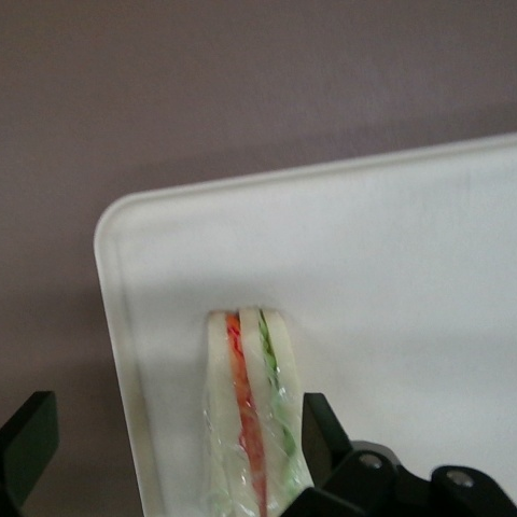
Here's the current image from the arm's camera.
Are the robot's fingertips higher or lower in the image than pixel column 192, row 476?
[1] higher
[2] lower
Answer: [1] higher
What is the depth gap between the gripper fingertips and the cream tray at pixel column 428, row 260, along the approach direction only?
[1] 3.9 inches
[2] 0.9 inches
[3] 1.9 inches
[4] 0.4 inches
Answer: [1] 3.9 inches
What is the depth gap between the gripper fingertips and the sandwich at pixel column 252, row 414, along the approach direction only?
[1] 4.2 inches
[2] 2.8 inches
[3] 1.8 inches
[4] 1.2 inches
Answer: [4] 1.2 inches
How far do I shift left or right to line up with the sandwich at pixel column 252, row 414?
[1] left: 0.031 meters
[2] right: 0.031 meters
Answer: [2] right: 0.031 meters
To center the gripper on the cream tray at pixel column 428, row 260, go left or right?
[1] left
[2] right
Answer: [2] right
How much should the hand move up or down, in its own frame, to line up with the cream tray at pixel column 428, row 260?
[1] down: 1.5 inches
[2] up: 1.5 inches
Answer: [2] up: 1.5 inches
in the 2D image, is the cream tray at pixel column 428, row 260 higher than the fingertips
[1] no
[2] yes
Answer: [2] yes
